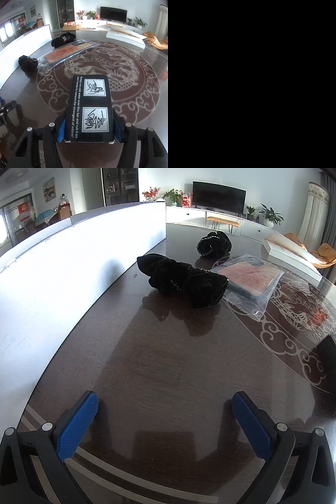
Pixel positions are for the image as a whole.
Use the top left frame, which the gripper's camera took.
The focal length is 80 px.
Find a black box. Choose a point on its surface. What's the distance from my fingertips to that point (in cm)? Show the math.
Where the fingertips would meet: at (89, 110), depth: about 12.9 cm
Black box: at (90, 107), depth: about 9.4 cm
Forward = object depth - fingertip depth = 9.4 - 12.9 = -3.5 cm
Right of the fingertips: about 0.0 cm
Down from the fingertips: about -1.4 cm
Total distance = sqrt(forward^2 + right^2 + down^2) = sqrt((-3.5)^2 + 0.0^2 + (-1.4)^2) = 3.8 cm
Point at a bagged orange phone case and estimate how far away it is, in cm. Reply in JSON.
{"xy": [67, 52], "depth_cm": 21.6}
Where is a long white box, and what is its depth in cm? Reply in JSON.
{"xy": [125, 36], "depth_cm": 30.7}
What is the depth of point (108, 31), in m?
2.06
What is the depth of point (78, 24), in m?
2.11
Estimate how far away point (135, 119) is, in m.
0.12
